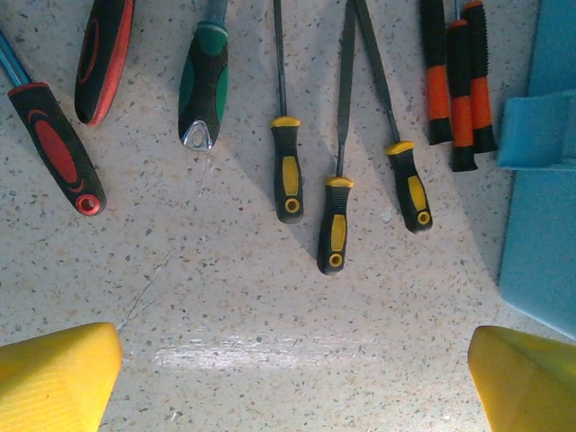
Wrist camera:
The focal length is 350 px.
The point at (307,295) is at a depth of 22.9 cm.
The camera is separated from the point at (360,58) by 21.4 cm.
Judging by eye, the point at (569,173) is 20.4 cm from the camera.
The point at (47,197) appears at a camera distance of 18.4 cm.
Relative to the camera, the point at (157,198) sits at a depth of 19.8 cm.
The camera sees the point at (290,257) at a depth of 22.2 cm.
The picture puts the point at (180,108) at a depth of 18.1 cm.
